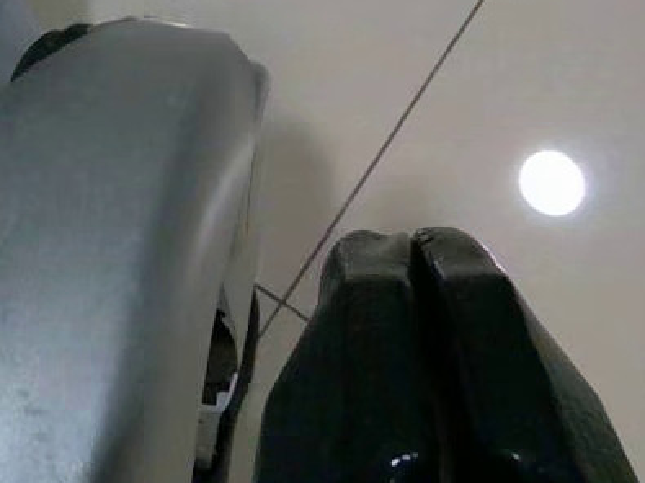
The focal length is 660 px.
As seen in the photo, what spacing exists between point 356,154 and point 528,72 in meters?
0.187

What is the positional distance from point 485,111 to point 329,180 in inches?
6.37

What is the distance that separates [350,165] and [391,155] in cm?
3.8

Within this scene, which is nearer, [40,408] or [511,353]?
[511,353]

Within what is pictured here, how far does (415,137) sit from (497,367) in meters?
0.538

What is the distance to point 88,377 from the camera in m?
0.102

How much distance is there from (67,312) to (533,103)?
22.47 inches

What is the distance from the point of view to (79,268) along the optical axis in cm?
11.2

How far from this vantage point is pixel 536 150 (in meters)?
0.601

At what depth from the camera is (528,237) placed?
1.940 ft

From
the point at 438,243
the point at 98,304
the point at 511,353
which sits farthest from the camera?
the point at 98,304

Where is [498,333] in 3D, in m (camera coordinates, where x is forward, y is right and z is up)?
(0.068, 0.018, -0.009)

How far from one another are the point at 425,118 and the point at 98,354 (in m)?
0.520

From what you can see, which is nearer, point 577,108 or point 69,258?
point 69,258

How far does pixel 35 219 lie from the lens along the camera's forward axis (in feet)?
0.380

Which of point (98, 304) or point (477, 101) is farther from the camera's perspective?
point (477, 101)

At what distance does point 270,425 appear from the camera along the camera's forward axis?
0.214 ft

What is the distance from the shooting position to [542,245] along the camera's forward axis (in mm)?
592

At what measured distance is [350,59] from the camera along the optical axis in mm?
589

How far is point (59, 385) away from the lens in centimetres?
10.0

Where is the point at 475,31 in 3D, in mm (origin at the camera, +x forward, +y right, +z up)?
(607, 145, 198)

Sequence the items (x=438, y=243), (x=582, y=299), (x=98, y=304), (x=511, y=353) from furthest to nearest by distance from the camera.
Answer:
(x=582, y=299) → (x=98, y=304) → (x=438, y=243) → (x=511, y=353)

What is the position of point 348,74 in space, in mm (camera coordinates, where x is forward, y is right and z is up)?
(587, 23, 150)
